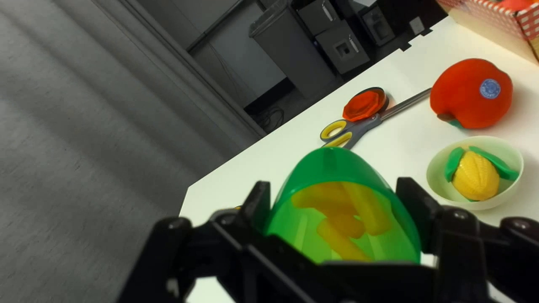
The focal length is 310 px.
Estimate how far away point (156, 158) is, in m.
1.421
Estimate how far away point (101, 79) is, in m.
1.472
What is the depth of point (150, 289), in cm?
8.2
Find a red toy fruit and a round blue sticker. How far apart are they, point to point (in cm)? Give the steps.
Red toy fruit: pixel (472, 87), depth ≈ 32.7 cm
Round blue sticker: pixel (489, 89), depth ≈ 32.2 cm
Difference in the image plane ≈ 1.4 cm
Depth difference = 32.7 − 32.2 = 0.5 cm
Straight-line distance = √(difference in the image plane² + depth difference²) = √(1.4² + 0.5²) = 1.5 cm
